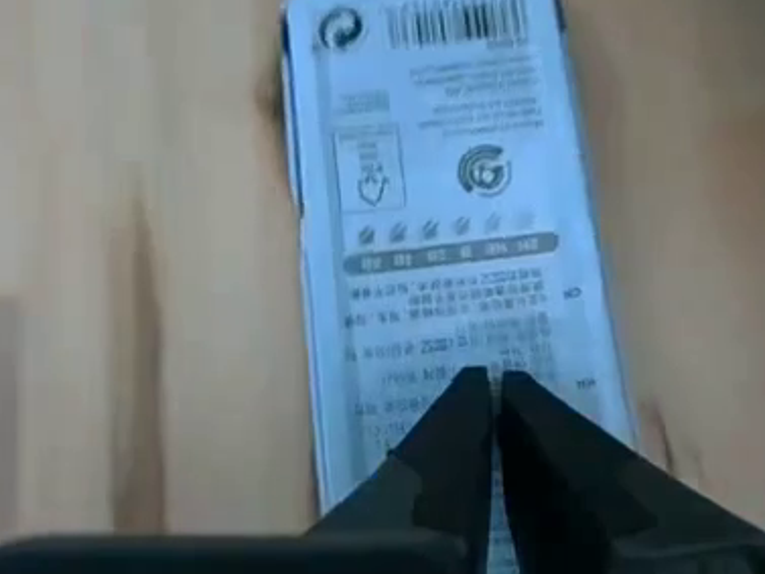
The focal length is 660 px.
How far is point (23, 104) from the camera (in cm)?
12.6
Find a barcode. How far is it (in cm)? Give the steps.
Pixel: (459, 21)
Edge pixels: (388, 24), (523, 16)
Apparent size = sqrt((523 - 388)**2 + (24 - 16)**2) = 135 px
Physical size ~ 2.4 cm
Depth = focal length * physical size / apparent size = 660 * 2.4 / 135 = 11.7 cm
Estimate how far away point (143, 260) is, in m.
0.120
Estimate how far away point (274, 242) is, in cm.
12.1
